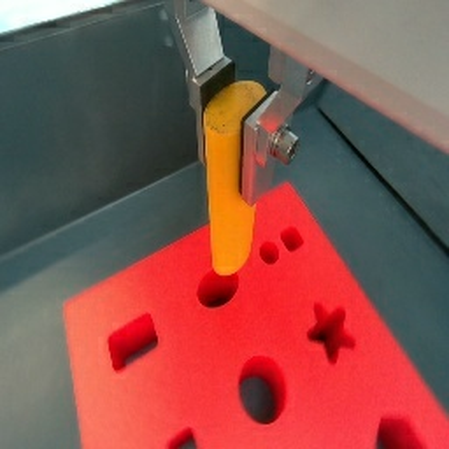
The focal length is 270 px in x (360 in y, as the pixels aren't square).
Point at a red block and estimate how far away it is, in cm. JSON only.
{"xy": [162, 349], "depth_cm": 20.8}
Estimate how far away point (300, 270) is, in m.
0.239
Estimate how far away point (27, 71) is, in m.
0.241
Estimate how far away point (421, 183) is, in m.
0.323
